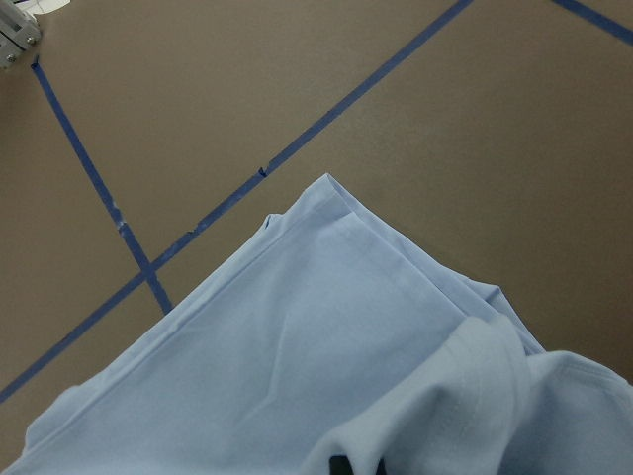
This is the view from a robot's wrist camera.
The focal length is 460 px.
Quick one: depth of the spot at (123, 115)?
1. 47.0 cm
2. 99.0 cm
1.

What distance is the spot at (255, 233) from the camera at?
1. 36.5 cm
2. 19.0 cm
1.

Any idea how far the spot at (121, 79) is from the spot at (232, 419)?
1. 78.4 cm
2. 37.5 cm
2.

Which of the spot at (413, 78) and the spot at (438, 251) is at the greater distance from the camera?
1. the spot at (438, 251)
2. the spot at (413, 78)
2.

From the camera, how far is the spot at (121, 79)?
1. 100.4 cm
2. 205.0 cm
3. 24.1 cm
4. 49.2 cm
4.

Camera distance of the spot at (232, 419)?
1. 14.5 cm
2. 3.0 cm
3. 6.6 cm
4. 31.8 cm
4.

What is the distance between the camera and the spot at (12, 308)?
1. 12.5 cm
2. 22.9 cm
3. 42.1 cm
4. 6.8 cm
3.

